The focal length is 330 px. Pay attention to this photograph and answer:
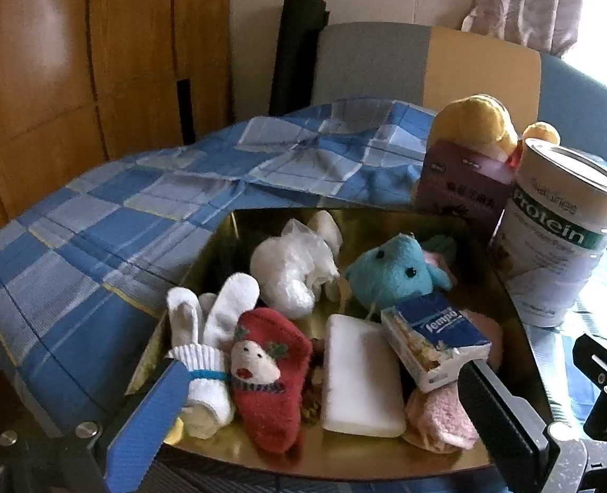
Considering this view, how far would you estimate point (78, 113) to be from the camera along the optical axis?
706mm

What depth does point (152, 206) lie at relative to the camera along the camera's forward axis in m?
0.500

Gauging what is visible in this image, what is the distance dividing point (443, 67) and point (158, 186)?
871mm

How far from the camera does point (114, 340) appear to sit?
0.884 ft

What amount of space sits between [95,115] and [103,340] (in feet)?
2.676

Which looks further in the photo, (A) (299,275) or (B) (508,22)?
(B) (508,22)

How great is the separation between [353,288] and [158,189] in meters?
0.447

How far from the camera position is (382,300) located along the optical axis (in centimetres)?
24.8

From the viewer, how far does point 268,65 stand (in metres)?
1.275

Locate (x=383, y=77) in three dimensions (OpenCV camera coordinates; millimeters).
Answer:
(246, -546, 914)

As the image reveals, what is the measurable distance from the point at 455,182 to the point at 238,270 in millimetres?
255

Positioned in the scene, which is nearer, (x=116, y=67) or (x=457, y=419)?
(x=457, y=419)

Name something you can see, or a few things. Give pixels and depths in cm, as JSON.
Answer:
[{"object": "Tempo tissue pack", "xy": [436, 340], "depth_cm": 19.1}, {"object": "teal plush", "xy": [394, 269], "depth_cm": 25.4}, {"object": "pink fluffy sock", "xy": [436, 416], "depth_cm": 16.6}, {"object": "bagged white plush", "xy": [291, 266], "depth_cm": 26.9}, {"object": "white foam block", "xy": [363, 382], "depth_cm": 20.1}, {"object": "purple box", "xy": [463, 184], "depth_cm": 31.3}]

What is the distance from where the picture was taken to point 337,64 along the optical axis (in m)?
0.961

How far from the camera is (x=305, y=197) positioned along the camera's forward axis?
0.478 m

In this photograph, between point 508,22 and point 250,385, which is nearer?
point 250,385

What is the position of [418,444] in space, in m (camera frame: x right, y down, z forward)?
(0.074, 0.128, 0.172)

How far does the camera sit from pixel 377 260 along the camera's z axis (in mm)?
266
